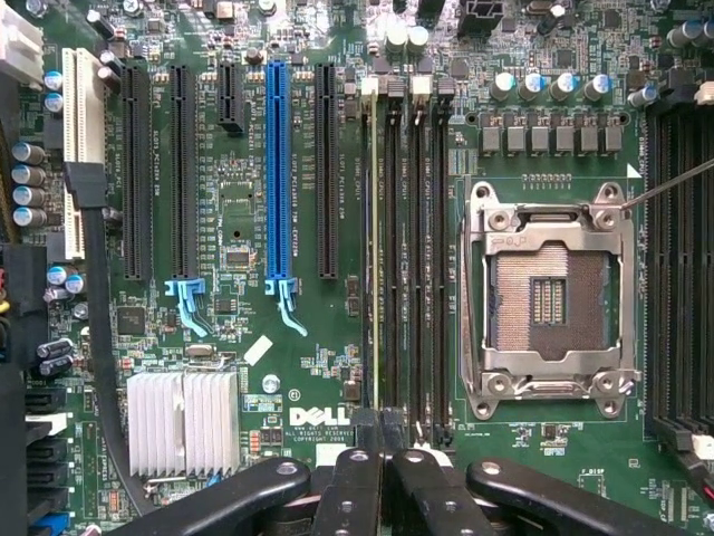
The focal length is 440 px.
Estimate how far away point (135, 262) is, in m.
0.183
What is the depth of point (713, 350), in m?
0.189
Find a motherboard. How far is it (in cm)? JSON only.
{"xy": [365, 198], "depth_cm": 18.7}
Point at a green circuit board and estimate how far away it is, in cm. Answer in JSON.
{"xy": [563, 438], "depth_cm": 19.2}
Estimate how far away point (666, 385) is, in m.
0.190
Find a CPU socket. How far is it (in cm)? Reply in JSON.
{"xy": [547, 279], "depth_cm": 18.8}
